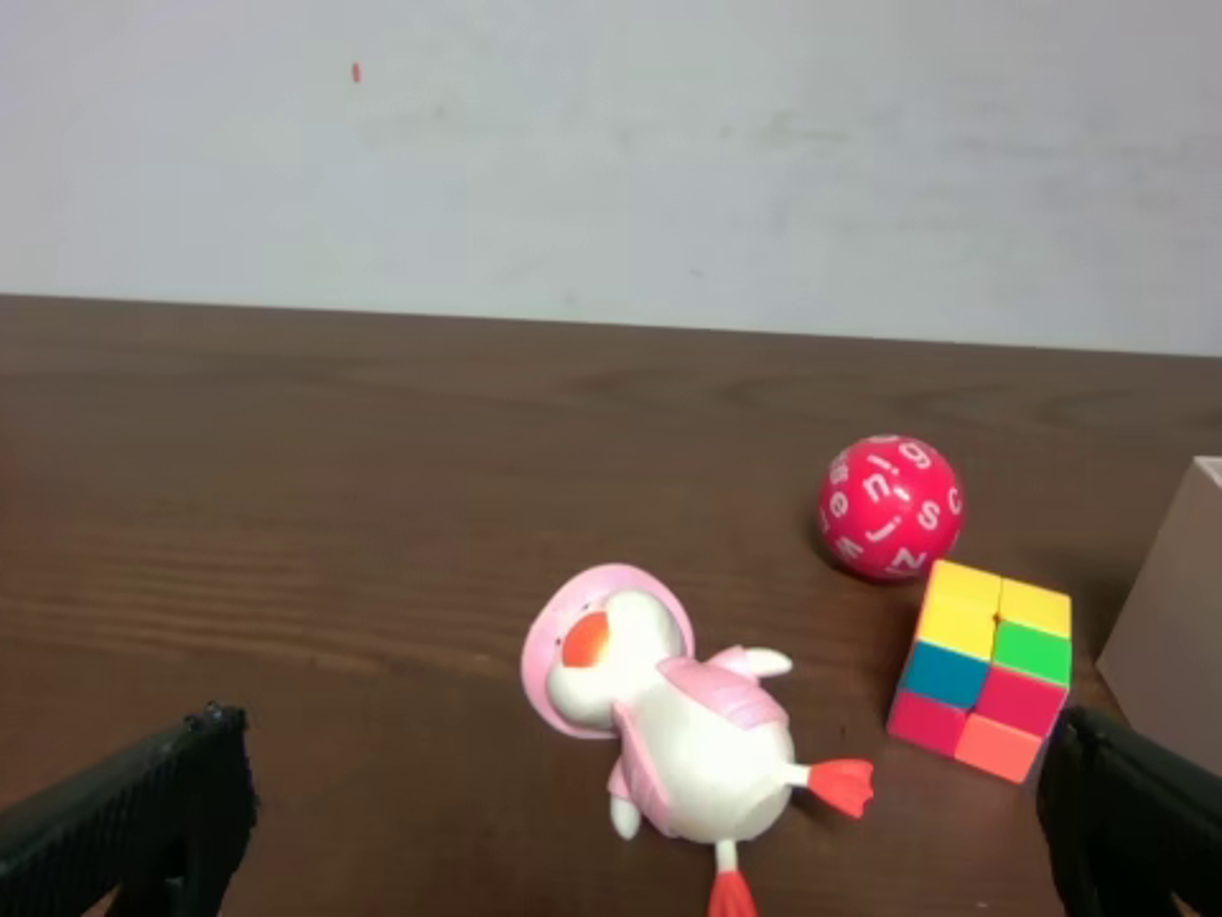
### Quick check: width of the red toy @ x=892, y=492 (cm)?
6.0 centimetres.

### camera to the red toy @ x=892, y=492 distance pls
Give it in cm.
34.5 centimetres.

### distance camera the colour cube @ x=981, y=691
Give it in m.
0.275 metres.

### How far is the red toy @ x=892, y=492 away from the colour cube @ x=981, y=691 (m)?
0.095 metres.

